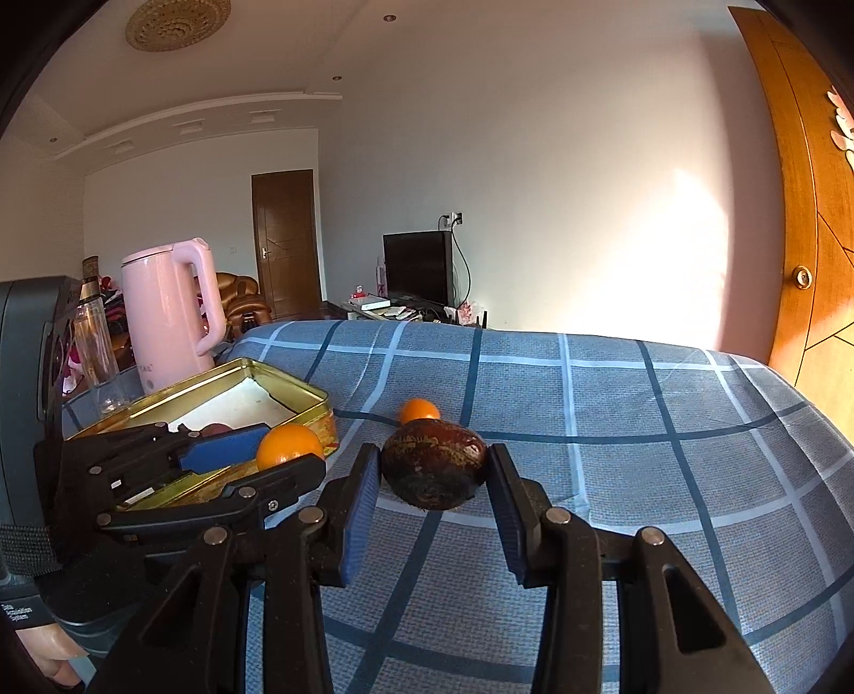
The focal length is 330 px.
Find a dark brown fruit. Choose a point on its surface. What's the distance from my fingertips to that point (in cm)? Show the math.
Where the fingertips would meet: at (433, 457), depth ≈ 12.9 cm
Dark brown fruit: at (434, 463), depth ≈ 10.7 cm
Ahead = object depth - fingertip depth = 10.7 - 12.9 = -2.2 cm
Right of the fingertips ≈ 0.0 cm
Down from the fingertips ≈ -0.4 cm
Straight-line distance = sqrt(ahead^2 + right^2 + down^2) = sqrt((-2.2)^2 + 0.0^2 + (-0.4)^2) = 2.2 cm
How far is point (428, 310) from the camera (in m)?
1.931
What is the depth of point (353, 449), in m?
0.286
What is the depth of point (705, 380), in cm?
28.1
